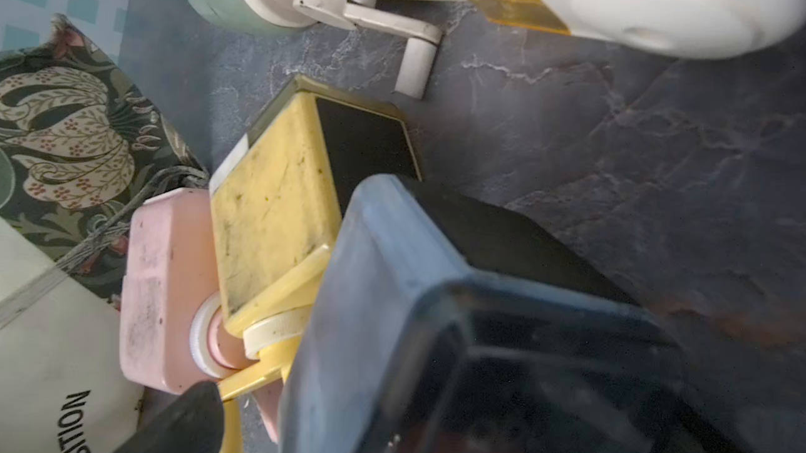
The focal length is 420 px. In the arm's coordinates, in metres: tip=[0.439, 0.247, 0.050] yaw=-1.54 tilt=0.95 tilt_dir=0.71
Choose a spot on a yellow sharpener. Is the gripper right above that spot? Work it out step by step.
Yellow sharpener: at (329, 137)
Where the gripper would land: (517, 388)
Gap right in the image ≈ -0.039 m
Gap up in the image ≈ 0.068 m
Image right, in the arm's axes = (cos(yaw), sin(yaw)) = (cos(-1.54), sin(-1.54)) = (0.031, -1.000)
Image up, in the arm's axes = (-sin(yaw), cos(yaw)) = (1.000, 0.031)
Move = gap right × image right + gap up × image up = -0.039 × (0.031, -1.000) + 0.068 × (1.000, 0.031) = (0.067, 0.041) m
Target = tip + move = (0.439, 0.247) + (0.067, 0.041) = (0.506, 0.288) m
Distance to move = √(0.067² + 0.041²) = 0.079 m
Lined up (within 0.02 m)? 0.079 ≥ 0.02, so no
